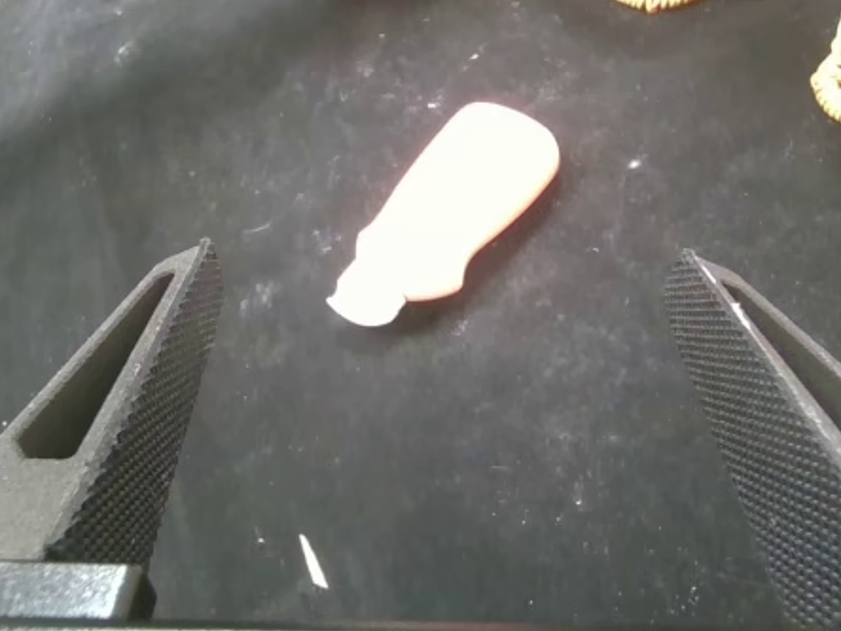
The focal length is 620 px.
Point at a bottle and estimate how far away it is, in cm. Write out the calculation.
Location: (483, 169)
Edge pixels: (354, 322), (527, 118)
Apparent span = √((527 − 354)² + (322 − 118)²) = 267 px
Physical span ≈ 11.7 cm
Depth = focal length × physical span / apparent span = 620 × 11.7 / 267 = 27.2 cm
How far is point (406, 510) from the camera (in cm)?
22.7
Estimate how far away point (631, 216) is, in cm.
25.8
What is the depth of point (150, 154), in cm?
40.0
